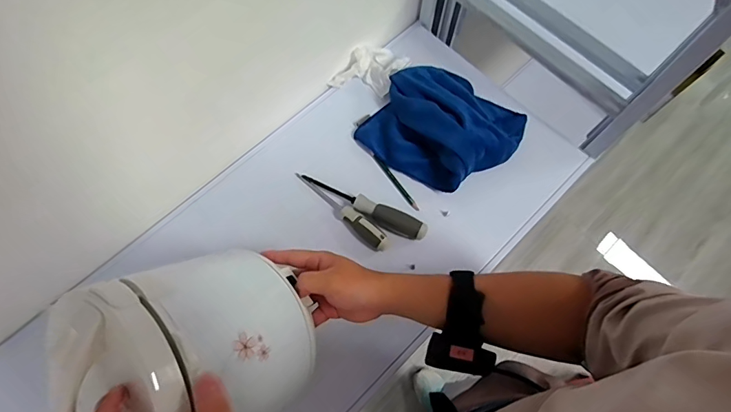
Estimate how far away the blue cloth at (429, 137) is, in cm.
69.1
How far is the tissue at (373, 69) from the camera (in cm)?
75.0
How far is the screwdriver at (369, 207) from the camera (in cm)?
66.0
